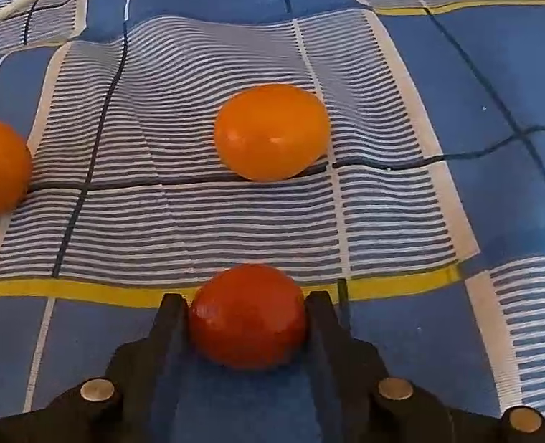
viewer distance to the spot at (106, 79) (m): 0.19
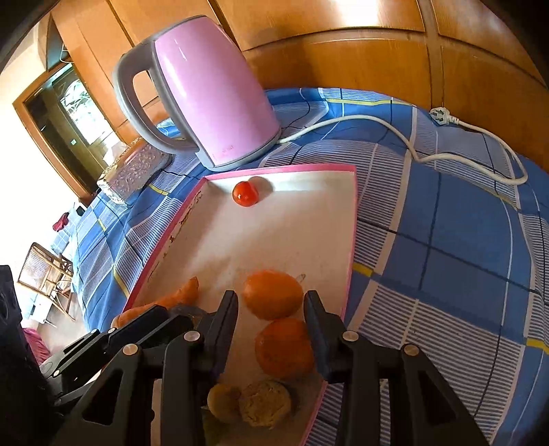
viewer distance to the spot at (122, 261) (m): 0.25
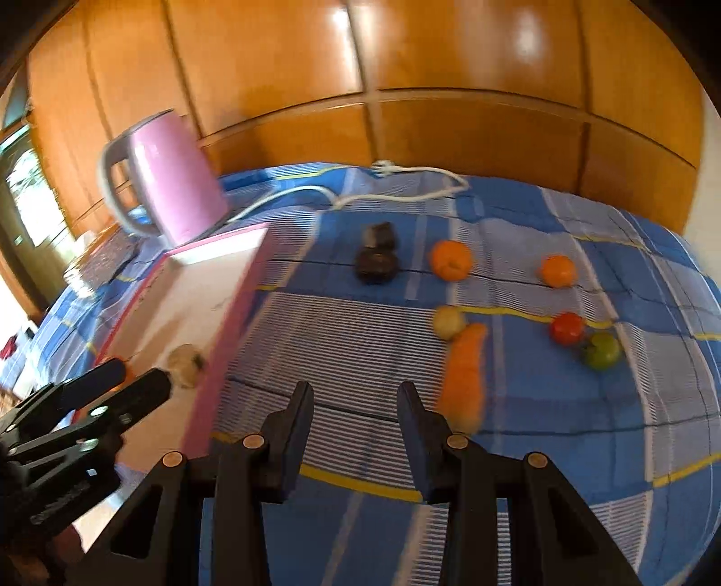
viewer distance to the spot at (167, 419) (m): 0.18
